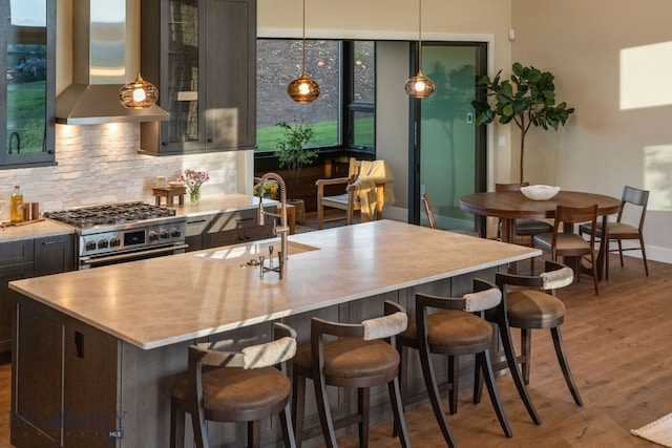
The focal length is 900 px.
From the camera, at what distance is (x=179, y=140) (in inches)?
294

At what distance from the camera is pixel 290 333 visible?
4211 millimetres

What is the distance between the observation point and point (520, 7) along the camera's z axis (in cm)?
1071

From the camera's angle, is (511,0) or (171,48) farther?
(511,0)

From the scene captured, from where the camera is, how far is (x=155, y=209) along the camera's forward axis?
712cm

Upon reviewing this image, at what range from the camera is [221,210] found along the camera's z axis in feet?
24.4

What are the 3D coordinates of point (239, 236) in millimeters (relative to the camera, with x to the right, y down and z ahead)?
(-806, 106, 7578)

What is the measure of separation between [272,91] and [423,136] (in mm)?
2789

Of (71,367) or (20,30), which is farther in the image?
(20,30)

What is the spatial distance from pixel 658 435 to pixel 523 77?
5672mm

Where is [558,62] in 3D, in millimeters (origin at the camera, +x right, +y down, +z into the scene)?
(2554, -1859, 10391)

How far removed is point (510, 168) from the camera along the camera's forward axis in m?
11.0

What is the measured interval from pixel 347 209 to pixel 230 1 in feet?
12.9

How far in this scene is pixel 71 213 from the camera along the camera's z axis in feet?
22.6

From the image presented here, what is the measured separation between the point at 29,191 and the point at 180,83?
1.48 metres

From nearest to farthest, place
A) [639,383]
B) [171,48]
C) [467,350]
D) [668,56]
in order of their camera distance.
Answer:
[467,350], [639,383], [171,48], [668,56]

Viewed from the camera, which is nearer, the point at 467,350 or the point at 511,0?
the point at 467,350

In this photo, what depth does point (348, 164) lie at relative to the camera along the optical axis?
12.7 metres

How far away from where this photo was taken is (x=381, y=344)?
15.2 ft

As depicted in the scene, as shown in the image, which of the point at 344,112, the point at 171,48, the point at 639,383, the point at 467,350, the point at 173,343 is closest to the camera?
the point at 173,343

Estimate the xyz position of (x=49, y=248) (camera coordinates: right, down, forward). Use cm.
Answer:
(-201, 17, 635)

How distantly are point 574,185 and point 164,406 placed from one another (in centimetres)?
722

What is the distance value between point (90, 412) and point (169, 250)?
2863mm
